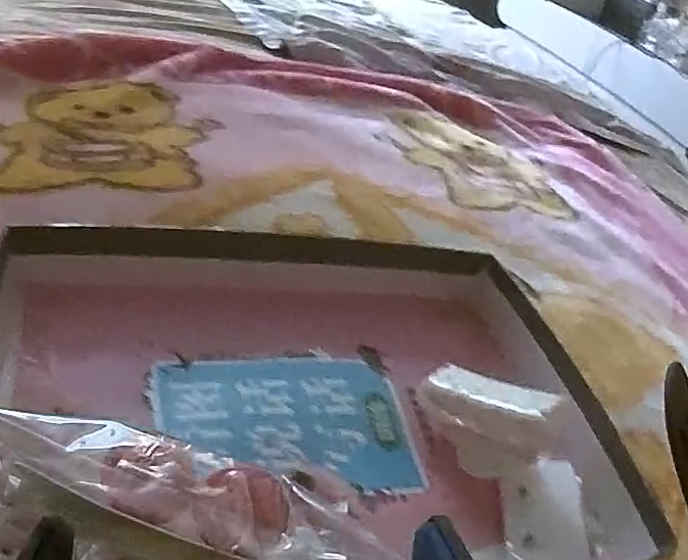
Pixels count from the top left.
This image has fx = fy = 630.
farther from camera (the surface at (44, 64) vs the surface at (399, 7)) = The surface at (399, 7)
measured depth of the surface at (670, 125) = 1.70m
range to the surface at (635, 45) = 2.01m
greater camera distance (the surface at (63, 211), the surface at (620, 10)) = The surface at (620, 10)
